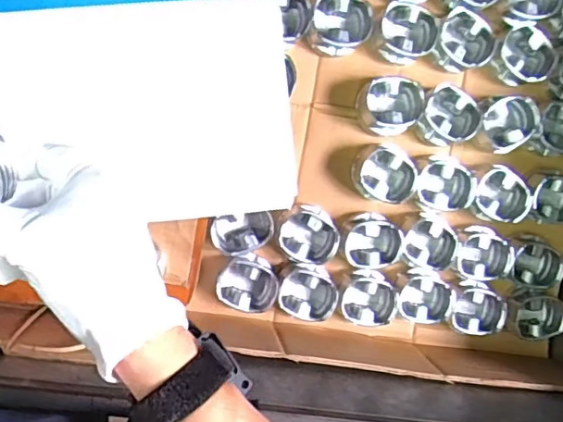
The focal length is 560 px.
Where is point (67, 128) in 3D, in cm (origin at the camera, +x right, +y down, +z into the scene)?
(-22.9, -8.9, 59.8)

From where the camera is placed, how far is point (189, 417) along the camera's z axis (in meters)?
0.297

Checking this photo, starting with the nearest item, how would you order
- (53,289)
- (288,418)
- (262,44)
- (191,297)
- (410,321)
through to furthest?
1. (53,289)
2. (288,418)
3. (262,44)
4. (191,297)
5. (410,321)

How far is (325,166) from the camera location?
2.359 ft

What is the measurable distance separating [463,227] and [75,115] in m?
0.508

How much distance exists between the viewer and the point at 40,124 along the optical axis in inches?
23.14

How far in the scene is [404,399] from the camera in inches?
23.36

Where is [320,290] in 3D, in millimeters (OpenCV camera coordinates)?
(52, 104, 731)

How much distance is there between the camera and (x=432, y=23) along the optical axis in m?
0.687

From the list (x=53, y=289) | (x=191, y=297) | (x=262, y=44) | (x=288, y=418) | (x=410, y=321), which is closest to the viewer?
(x=53, y=289)

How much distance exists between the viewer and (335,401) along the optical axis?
56.6 centimetres

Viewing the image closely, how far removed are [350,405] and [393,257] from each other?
0.726 ft

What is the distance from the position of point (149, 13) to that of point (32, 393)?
39.0 cm

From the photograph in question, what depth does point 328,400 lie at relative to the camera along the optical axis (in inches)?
22.34

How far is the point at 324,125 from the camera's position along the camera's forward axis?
2.327 feet

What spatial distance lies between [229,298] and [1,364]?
0.858 feet

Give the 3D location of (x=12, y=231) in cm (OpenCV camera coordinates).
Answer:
(-14.3, 1.1, 29.9)

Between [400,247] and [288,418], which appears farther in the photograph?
[400,247]

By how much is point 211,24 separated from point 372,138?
250 mm

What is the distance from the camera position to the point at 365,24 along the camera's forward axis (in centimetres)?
68.6

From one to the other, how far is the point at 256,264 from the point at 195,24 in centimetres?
29.3

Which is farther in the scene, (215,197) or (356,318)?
(356,318)
